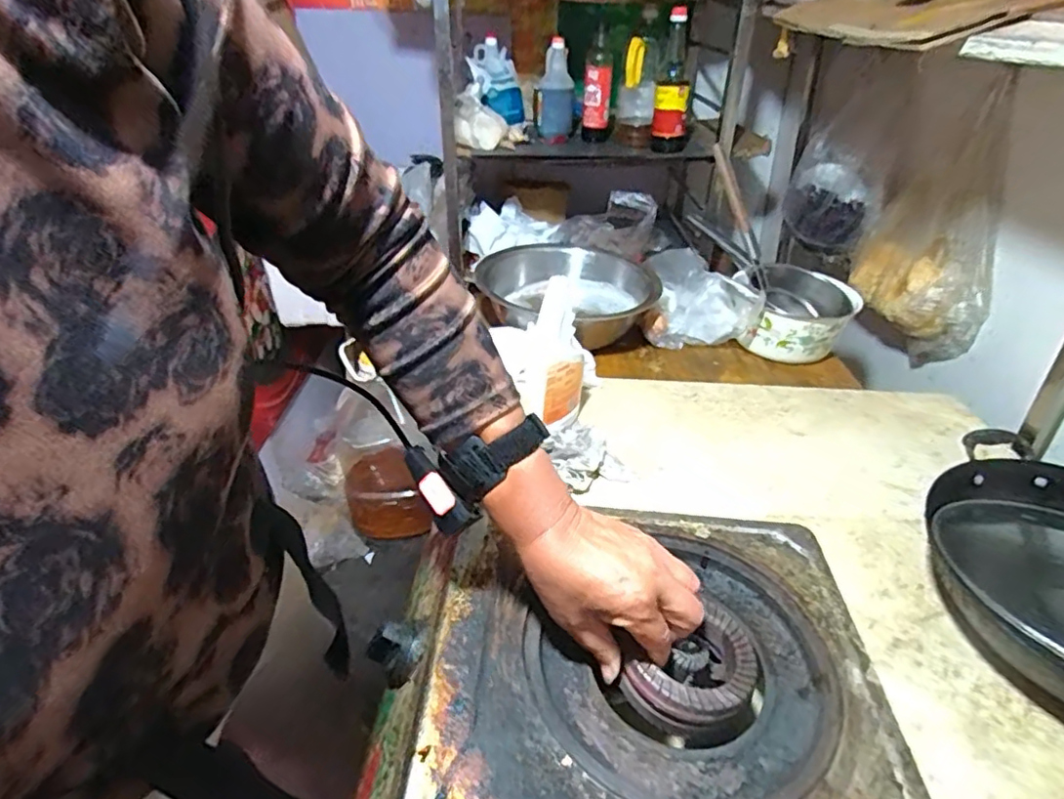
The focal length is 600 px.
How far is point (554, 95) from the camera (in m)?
1.40
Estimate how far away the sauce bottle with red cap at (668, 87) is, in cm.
134.8
